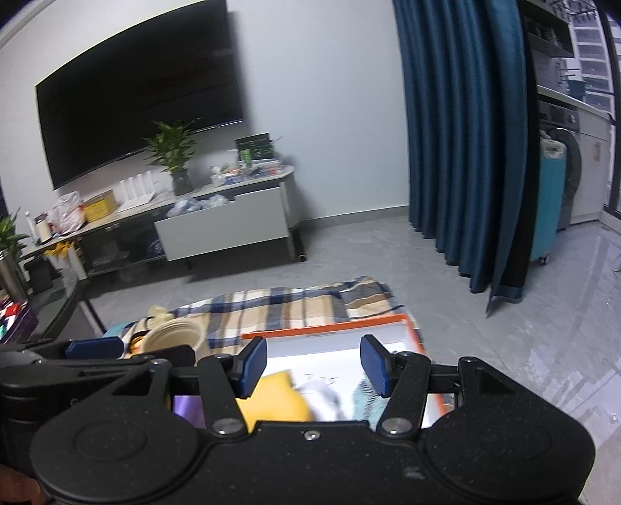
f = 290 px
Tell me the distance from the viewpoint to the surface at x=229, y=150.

About 1469 mm

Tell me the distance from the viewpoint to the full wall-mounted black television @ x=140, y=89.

About 1138 mm

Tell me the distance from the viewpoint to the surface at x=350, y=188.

About 1684 mm

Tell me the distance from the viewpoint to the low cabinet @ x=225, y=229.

About 1225 mm

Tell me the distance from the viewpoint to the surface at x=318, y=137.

About 1501 mm

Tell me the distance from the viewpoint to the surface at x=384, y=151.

About 1569 mm

